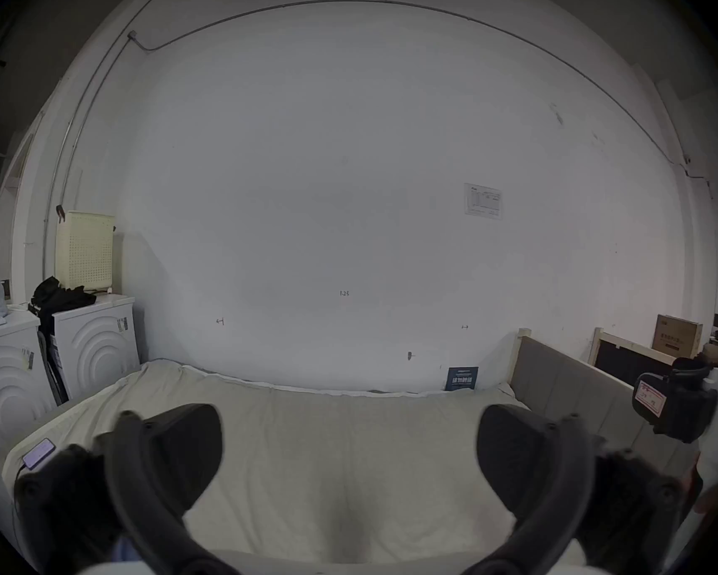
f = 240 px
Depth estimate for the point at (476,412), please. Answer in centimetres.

86.3 centimetres

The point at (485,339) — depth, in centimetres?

111.9 centimetres

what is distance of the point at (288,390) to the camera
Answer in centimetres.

98.0 centimetres

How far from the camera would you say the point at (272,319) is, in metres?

1.094 metres

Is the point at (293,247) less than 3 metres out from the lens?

yep

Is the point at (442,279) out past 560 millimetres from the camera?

yep

